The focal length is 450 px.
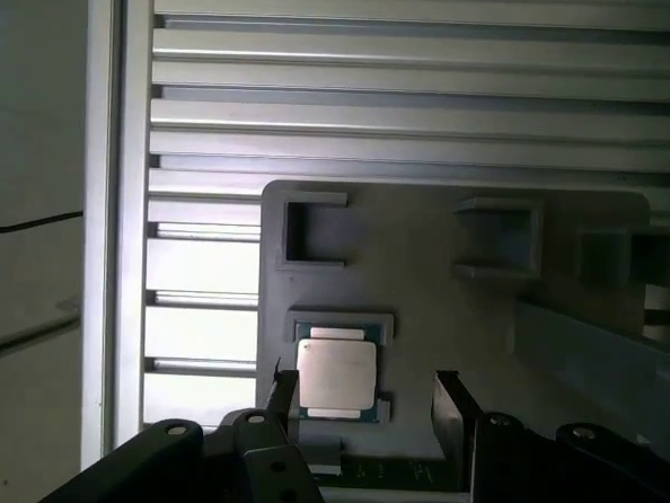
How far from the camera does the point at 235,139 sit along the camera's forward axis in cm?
25.5

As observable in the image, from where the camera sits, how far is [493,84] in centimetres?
25.2

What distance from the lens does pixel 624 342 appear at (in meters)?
0.148

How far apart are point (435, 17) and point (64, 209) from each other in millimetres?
1113

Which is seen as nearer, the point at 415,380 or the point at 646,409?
the point at 646,409

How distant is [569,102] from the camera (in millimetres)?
252

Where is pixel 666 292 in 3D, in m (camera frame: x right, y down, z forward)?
(0.191, 0.024, 0.255)

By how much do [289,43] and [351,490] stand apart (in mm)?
255

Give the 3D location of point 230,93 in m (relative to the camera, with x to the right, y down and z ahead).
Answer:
(-0.060, -0.091, 0.255)

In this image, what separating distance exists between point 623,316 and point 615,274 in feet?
0.162

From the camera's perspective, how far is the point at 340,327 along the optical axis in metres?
0.240

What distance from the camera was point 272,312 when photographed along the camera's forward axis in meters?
0.251

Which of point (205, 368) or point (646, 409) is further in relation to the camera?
point (205, 368)

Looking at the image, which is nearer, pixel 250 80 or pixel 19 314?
pixel 250 80

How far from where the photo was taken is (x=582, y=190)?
0.248 meters

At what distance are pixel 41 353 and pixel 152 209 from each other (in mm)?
1107

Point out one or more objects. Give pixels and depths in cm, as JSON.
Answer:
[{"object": "cpu", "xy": [334, 373], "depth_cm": 23.7}]

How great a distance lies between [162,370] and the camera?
0.861ft
